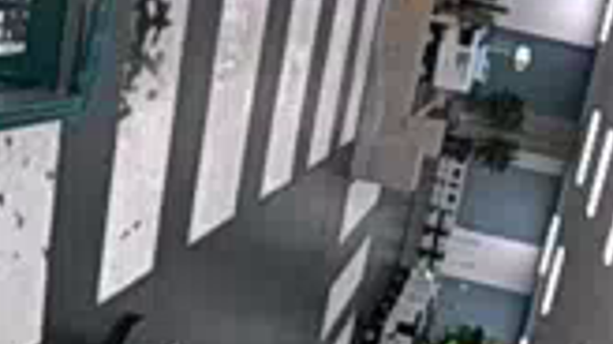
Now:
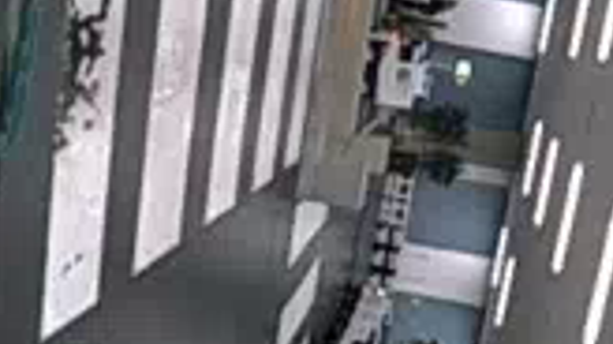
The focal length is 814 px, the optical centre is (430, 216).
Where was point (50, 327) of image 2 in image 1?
[106, 292]
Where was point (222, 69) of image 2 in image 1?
[284, 44]
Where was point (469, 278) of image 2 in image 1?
[517, 266]
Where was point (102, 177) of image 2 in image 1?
[163, 147]
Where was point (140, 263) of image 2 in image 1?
[195, 233]
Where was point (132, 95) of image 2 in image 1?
[195, 68]
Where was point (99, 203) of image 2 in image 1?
[158, 173]
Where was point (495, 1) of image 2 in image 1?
out of view
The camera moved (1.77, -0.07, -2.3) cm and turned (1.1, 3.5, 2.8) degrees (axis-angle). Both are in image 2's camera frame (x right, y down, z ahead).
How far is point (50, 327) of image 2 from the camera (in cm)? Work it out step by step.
Same point in image 1: (106, 292)
Lens distortion: small
Corrected for the turn = (106, 292) rotated by (-1.1, -3.5, -2.8) degrees = (51, 327)
Parallax in x = 51 − 50 = 1 px, too small to triangulate
Estimated depth ≈ 264.5 cm
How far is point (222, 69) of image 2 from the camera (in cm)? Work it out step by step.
Same point in image 1: (284, 44)
Lens distortion: small
Corrected for the turn = (284, 44) rotated by (-1.1, -3.5, -2.8) degrees = (225, 67)
Parallax in x = 225 − 222 = 3 px, too small to triangulate
Estimated depth ≈ 398.1 cm
